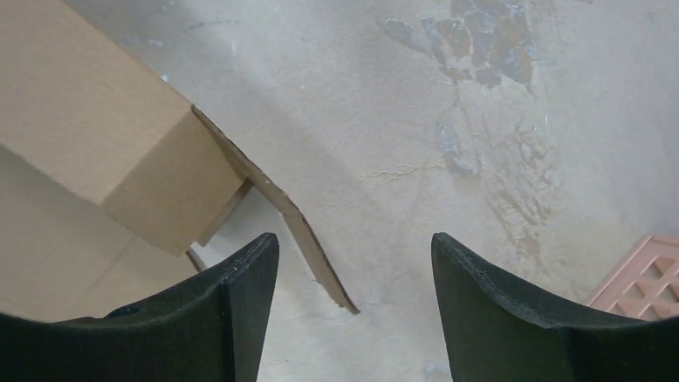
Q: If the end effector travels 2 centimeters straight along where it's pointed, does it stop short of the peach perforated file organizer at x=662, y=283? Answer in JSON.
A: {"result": true}
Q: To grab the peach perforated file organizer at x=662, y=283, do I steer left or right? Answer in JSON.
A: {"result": "right"}
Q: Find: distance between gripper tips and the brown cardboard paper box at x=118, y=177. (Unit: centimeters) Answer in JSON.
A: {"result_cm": 8.6}
